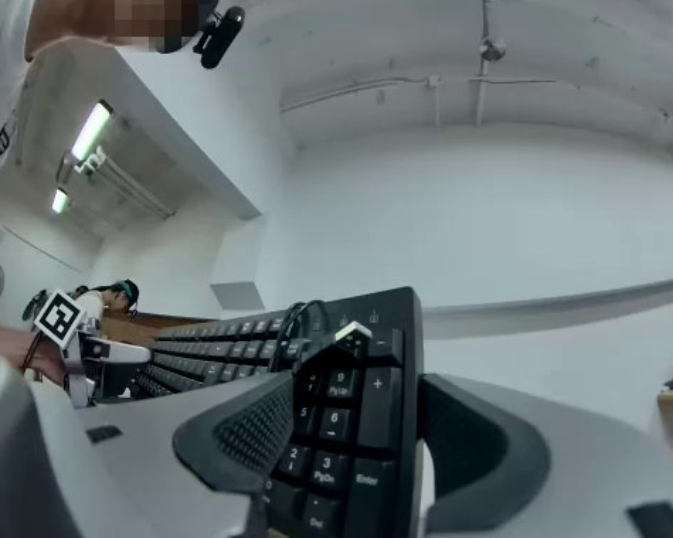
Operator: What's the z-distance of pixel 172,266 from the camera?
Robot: Approximately 1.106 meters.
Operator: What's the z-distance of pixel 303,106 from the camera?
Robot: Approximately 1.076 meters.
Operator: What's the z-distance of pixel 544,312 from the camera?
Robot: Approximately 0.600 meters.
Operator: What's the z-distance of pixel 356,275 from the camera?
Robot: Approximately 0.828 meters.
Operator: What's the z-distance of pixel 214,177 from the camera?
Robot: Approximately 0.845 meters.
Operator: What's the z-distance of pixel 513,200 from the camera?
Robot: Approximately 0.708 meters.
